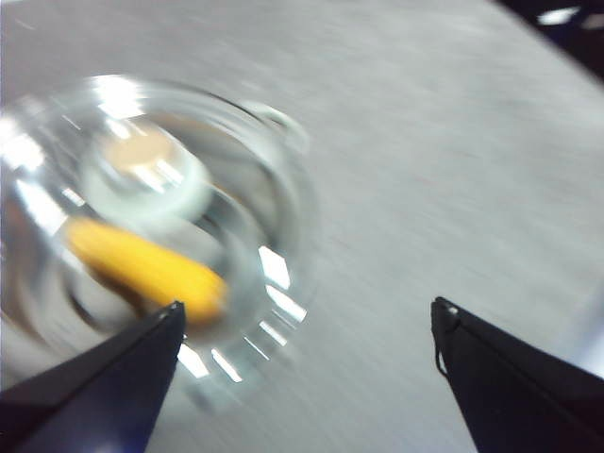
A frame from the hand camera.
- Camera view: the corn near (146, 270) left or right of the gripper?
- left
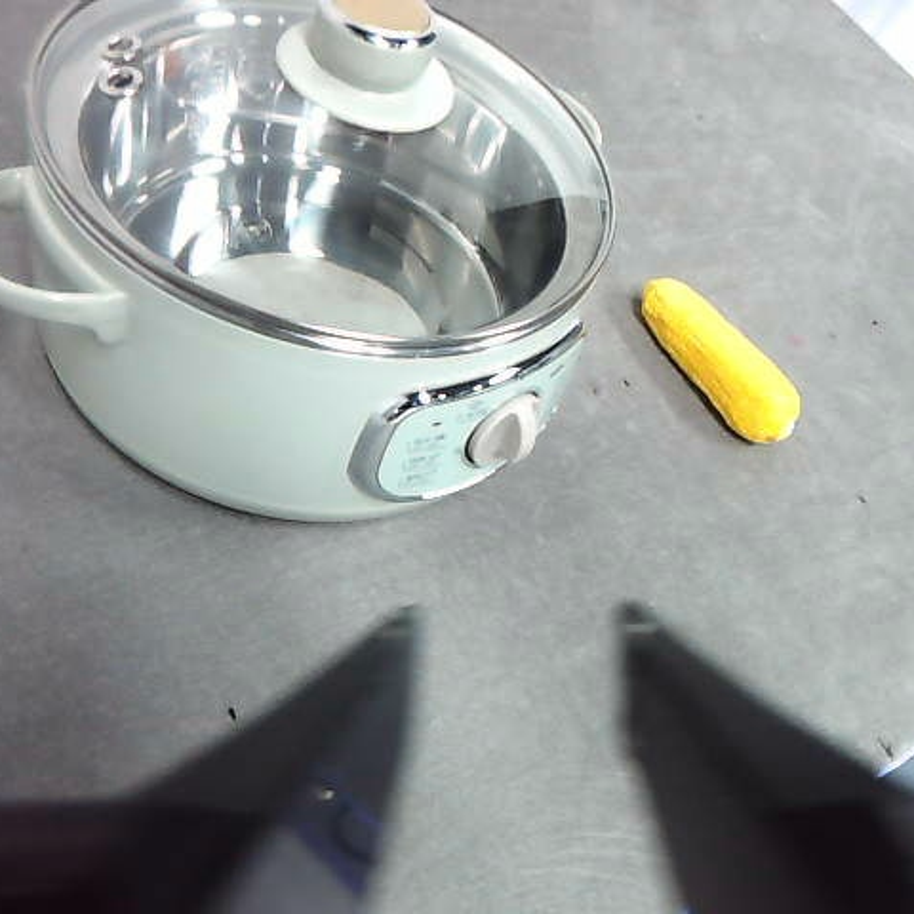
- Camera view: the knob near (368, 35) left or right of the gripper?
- left
